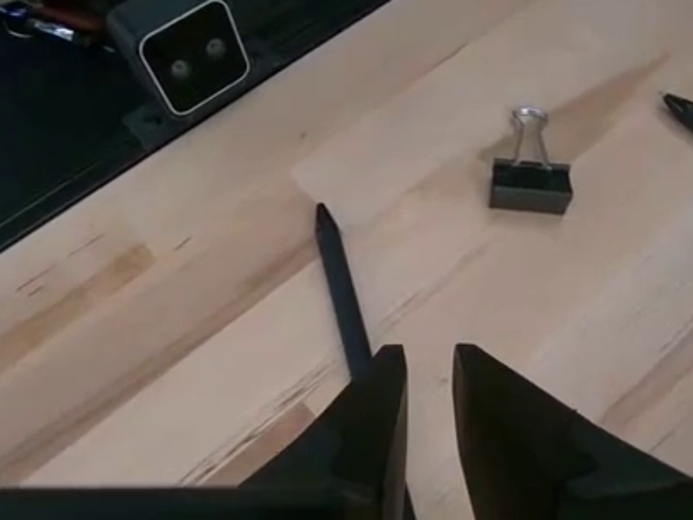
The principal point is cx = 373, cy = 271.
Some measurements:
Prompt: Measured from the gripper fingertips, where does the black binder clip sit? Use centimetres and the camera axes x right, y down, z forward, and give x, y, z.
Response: (5.1, -5.3, 12.1)

